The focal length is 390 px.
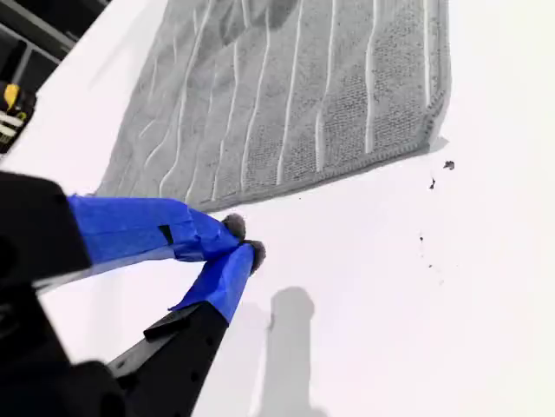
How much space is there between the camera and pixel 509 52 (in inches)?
5.14

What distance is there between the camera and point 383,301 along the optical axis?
0.13m

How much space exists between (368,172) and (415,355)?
0.223 ft

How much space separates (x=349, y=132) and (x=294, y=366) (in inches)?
3.70

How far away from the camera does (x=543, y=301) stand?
10.2cm

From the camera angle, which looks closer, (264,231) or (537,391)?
(537,391)

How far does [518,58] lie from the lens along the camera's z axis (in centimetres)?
12.8

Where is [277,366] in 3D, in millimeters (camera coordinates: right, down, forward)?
(-1, 60, 150)

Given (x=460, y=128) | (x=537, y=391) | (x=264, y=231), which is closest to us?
(x=537, y=391)

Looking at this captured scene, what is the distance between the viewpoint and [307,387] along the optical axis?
139 mm

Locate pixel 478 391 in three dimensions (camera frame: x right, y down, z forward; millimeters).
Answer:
(53, 49, 105)

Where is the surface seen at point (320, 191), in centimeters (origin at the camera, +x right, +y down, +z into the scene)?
(1.7, -0.7, 16.6)

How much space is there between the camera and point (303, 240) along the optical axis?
0.16 metres

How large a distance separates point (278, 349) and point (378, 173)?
0.08 meters

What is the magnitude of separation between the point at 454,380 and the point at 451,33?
0.12 metres

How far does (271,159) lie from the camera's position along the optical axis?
190mm

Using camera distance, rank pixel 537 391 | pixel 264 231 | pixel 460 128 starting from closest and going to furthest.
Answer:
pixel 537 391, pixel 460 128, pixel 264 231

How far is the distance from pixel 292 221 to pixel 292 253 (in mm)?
15

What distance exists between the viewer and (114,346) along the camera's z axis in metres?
0.23

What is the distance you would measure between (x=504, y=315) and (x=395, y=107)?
0.08 m

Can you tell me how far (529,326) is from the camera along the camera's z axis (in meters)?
0.10

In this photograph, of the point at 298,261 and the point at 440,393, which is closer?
the point at 440,393
